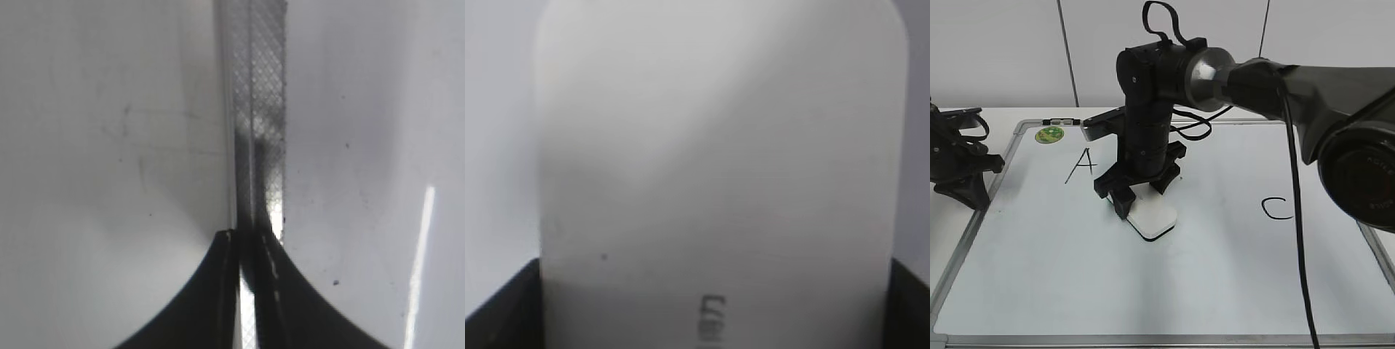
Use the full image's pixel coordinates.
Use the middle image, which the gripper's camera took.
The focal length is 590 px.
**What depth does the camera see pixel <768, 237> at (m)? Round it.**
0.10

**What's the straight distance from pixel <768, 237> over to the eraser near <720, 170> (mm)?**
14

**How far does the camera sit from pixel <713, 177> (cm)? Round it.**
9

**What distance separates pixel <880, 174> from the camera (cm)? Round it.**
9

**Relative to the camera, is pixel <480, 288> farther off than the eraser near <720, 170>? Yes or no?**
Yes

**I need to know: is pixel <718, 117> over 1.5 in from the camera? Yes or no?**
Yes

